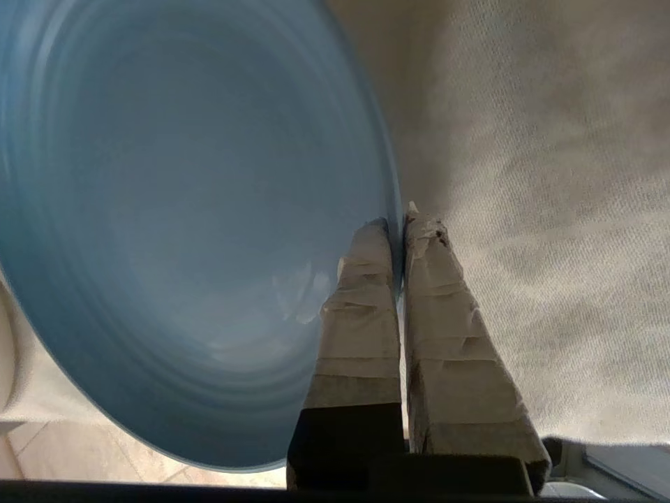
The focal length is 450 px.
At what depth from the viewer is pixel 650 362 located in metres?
0.134

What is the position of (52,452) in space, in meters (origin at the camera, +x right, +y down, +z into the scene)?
(-0.886, 0.633, 1.462)

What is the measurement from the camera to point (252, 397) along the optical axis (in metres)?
0.199

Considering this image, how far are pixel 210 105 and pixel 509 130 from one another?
0.114m

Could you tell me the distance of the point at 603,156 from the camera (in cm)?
11.3

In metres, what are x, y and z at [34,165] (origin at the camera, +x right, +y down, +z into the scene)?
(-0.136, -0.039, 0.212)

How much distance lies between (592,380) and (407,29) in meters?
0.128

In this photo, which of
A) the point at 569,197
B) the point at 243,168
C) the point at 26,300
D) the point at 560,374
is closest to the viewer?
the point at 569,197

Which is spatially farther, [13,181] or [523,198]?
[13,181]

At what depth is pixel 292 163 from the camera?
0.169 metres

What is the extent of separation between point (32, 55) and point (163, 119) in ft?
0.192

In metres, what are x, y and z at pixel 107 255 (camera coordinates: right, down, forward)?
(-0.108, 0.002, 0.222)

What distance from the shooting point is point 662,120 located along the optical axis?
103mm

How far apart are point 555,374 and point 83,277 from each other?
212 millimetres

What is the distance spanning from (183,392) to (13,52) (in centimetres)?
15.8

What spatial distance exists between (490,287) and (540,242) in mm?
23

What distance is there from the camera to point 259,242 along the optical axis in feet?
0.624

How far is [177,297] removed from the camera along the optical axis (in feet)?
0.712

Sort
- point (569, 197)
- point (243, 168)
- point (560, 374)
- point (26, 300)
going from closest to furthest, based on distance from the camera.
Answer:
1. point (569, 197)
2. point (560, 374)
3. point (243, 168)
4. point (26, 300)

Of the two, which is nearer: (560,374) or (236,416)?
(560,374)

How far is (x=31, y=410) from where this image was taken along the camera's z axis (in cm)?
33.5

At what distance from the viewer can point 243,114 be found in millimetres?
172
